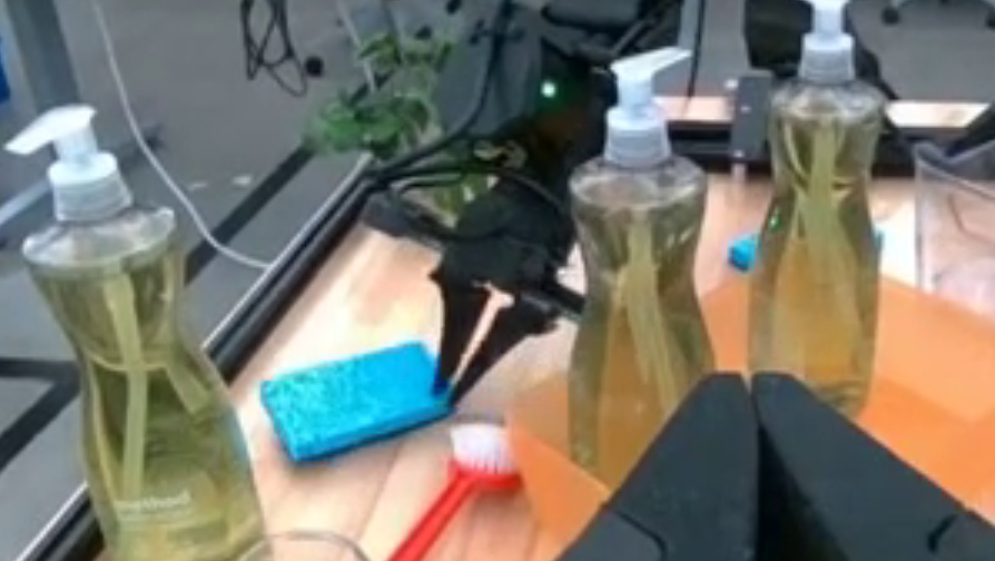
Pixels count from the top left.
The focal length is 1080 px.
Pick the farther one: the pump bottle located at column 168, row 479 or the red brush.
The red brush.
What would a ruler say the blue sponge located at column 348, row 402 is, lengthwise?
3.6 inches.
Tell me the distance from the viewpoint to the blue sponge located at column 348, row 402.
24.9 inches.
